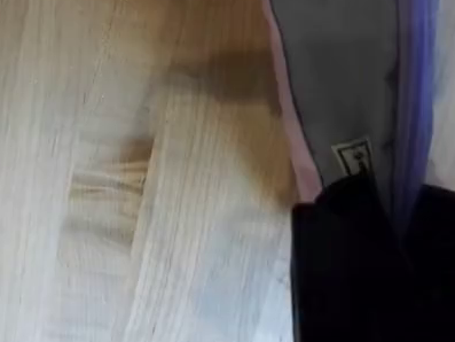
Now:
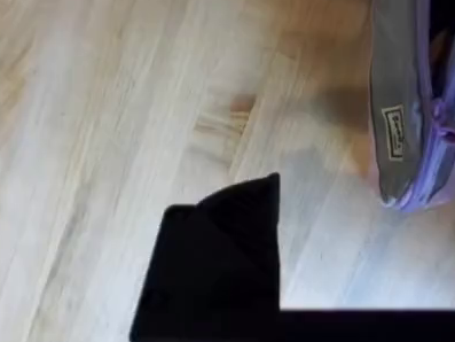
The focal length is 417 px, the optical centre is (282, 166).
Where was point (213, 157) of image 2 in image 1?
[106, 232]
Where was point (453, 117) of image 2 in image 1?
moved
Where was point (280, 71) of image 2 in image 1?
[182, 97]
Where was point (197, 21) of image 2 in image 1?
[46, 38]
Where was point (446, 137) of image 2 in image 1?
moved
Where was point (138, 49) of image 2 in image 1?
out of view
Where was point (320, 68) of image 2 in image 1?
[239, 86]
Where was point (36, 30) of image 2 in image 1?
out of view
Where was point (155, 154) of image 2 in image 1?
[17, 239]
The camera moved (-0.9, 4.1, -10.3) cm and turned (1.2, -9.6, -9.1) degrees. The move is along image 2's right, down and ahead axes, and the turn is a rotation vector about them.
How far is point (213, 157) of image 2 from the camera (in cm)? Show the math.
Same point in image 1: (106, 232)
Lens distortion: small
With the camera's turn undone = (106, 232) rotated by (-1.2, 9.6, 9.1) degrees = (175, 215)
Disparity in y = 215 - 157 = 58 px
Pixels from centre = 215 - 166 = 49 px
Depth = (focal length * move down - pixels from centre * move ahead) / disparity = (417 * 4.1 - 49 * (-10.3)) / 58 = (1709.7 - (-504.7)) / 58 = 2214.4 / 58 = 38.2 cm
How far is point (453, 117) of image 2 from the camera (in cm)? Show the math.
Same point in image 1: it moved, so can't triangulate
Depth ~ 25.4 cm
